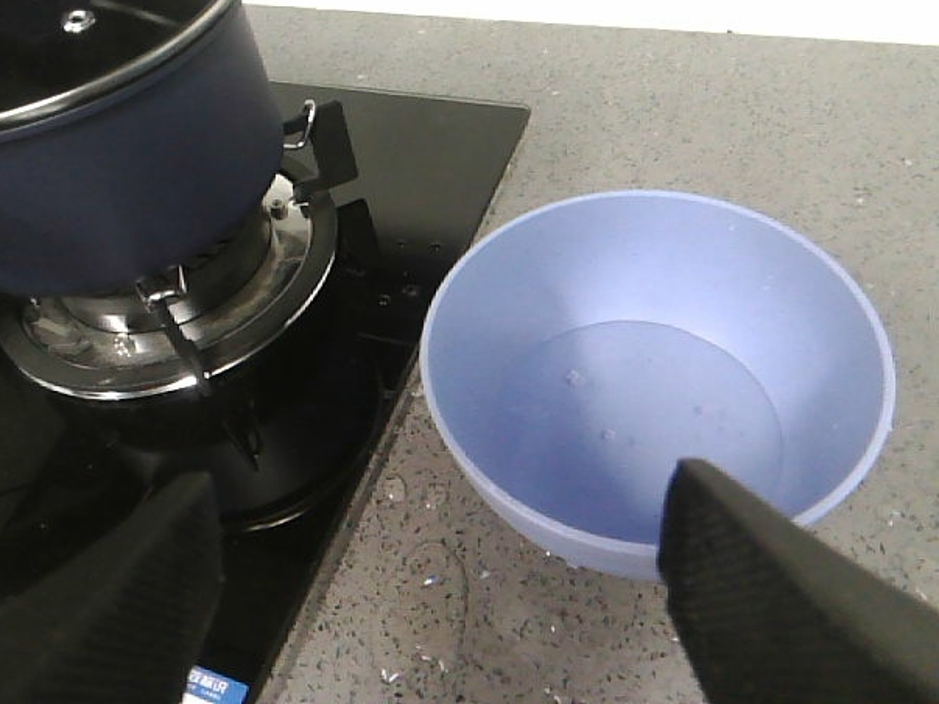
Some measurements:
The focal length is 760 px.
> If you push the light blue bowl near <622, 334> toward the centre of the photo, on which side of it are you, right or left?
Right
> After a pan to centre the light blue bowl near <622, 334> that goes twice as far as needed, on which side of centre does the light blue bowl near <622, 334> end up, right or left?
Left
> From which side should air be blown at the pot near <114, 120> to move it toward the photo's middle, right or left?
Left
